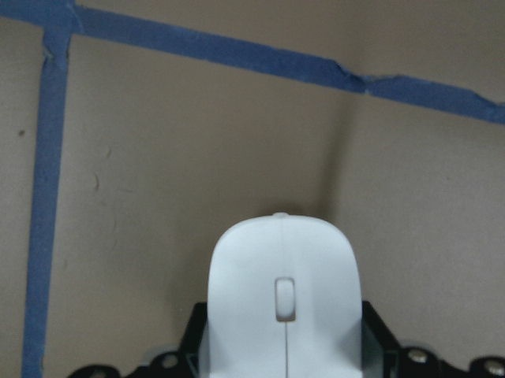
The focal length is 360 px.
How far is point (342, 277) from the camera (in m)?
0.13
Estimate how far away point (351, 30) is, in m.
0.13
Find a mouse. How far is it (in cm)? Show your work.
Position in the image: (285, 298)
Edge pixels: (207, 295), (360, 295)
Size in pixels = 360 - 207 = 153 px
Physical size ≈ 5.5 cm
Distance from the camera = focal length × physical size / size in pixels = 360 × 5.5 / 153 = 12.9 cm
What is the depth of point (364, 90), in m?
0.14
